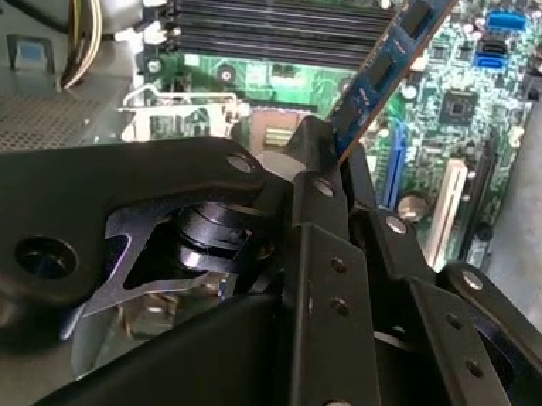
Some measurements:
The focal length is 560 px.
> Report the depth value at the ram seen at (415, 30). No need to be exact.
0.13 meters
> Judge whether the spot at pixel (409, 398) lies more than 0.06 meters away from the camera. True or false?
true
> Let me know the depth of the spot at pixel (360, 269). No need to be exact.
0.10 meters
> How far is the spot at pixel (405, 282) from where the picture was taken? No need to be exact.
0.10 meters
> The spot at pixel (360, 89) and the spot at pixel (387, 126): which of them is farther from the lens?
the spot at pixel (387, 126)
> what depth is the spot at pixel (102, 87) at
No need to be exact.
0.34 meters
